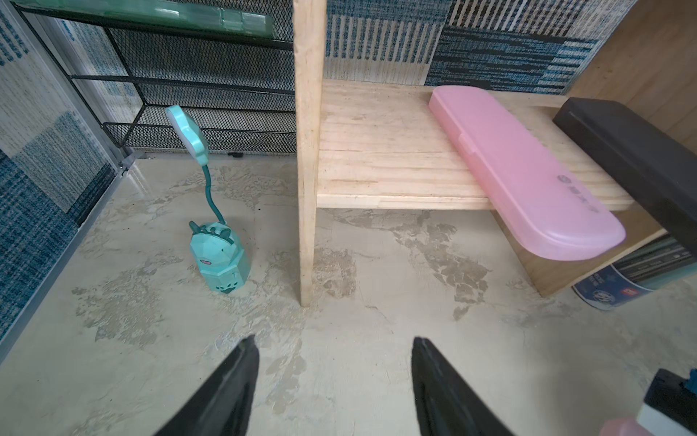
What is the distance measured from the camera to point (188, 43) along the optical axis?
1.354 ft

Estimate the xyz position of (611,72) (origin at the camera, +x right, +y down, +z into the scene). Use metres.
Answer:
(0.346, -0.164, 0.306)

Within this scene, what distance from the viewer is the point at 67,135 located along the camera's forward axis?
0.422 metres

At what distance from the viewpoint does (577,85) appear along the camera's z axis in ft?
1.127

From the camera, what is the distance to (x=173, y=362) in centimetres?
29.4

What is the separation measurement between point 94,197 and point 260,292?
39.0 cm

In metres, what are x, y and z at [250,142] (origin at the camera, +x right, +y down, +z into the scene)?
(-0.190, -0.143, 0.536)

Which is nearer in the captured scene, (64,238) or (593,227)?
(593,227)

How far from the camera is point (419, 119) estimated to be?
276mm

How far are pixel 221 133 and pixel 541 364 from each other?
657mm

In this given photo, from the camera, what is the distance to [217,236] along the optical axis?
0.973ft

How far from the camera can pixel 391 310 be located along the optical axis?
14.06 inches

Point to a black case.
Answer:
[633,158]

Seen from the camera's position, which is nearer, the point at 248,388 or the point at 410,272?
the point at 248,388

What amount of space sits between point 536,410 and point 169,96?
73.6cm

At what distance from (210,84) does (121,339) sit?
15.83 inches

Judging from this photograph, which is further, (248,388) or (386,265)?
(386,265)

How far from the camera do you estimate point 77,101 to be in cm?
42.6
